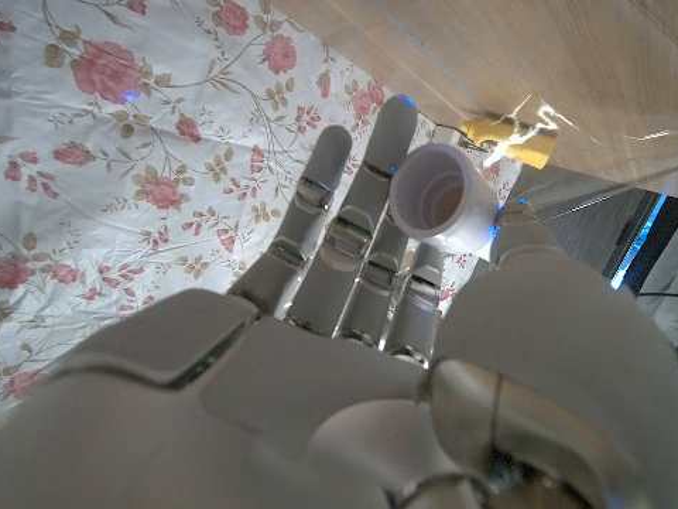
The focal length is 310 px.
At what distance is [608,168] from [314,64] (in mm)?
660

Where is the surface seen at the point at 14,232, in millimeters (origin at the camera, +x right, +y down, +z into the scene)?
(-489, -29, 559)

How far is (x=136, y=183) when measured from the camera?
61.1cm

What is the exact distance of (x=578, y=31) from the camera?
11.01 inches

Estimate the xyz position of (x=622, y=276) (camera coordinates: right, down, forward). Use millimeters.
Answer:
(1517, 108, 1484)

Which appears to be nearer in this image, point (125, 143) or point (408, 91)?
point (125, 143)

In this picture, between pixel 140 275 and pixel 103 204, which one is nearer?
pixel 103 204

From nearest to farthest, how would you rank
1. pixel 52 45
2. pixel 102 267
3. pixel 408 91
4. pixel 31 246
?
pixel 52 45
pixel 31 246
pixel 102 267
pixel 408 91

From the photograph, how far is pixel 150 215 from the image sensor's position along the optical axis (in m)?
0.641

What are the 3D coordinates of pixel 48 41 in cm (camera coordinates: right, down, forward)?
(-39.0, -26.8, 50.0)

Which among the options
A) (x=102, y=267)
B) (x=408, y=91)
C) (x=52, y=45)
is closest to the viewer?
(x=52, y=45)

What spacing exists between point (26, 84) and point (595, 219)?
87.97 inches

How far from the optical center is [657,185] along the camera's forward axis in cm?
57.9

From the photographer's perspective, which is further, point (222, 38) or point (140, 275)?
point (140, 275)

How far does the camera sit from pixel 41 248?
0.577 m

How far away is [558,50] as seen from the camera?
0.320 metres

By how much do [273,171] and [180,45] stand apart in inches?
9.72

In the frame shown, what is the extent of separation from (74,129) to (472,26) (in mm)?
593

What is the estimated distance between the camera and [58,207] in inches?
22.54

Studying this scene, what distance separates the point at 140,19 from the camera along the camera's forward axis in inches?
21.08

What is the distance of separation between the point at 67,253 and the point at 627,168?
1.040 m

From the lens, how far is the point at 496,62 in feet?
1.342

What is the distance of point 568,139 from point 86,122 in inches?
32.60
